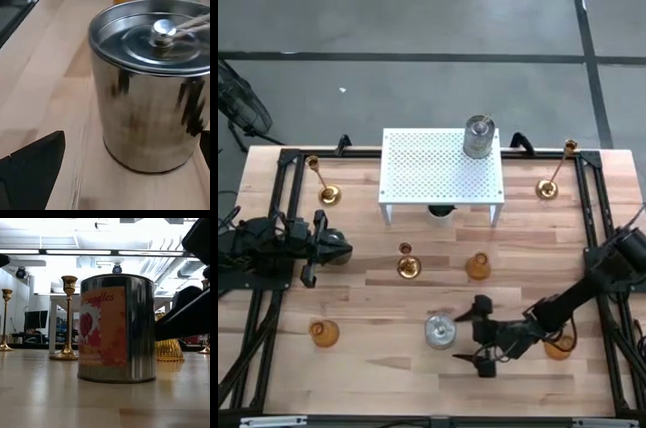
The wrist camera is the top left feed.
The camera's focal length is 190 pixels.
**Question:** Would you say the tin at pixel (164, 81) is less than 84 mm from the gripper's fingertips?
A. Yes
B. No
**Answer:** A. Yes

